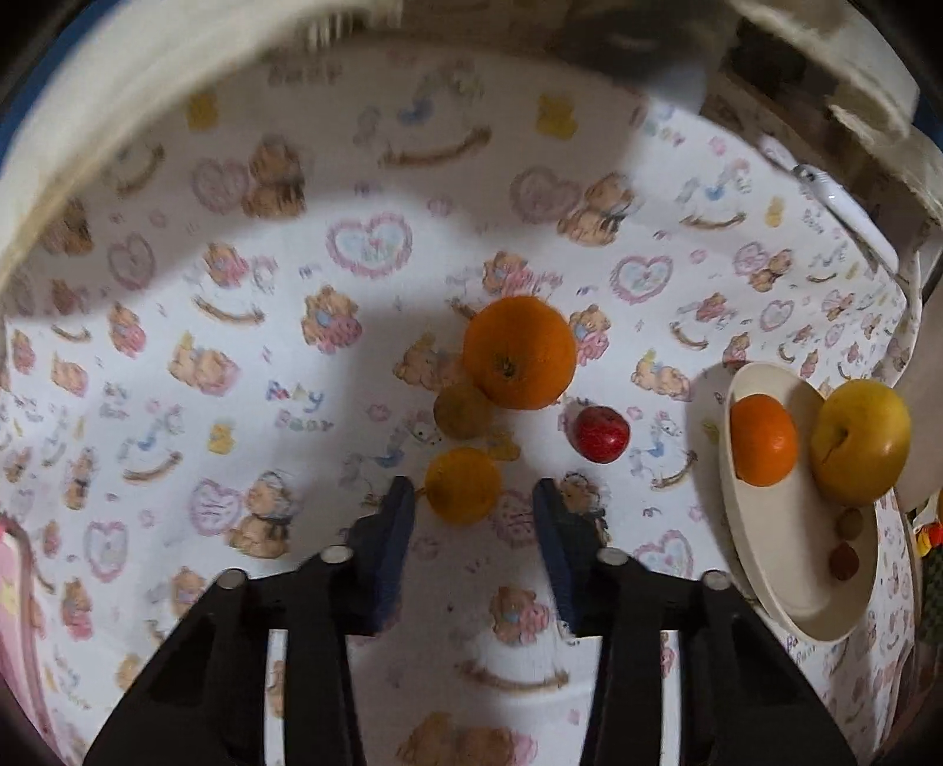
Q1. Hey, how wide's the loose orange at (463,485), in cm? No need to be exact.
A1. 3

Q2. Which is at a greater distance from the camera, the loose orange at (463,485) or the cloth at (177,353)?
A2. cloth

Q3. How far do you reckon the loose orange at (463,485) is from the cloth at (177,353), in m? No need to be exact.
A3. 0.17

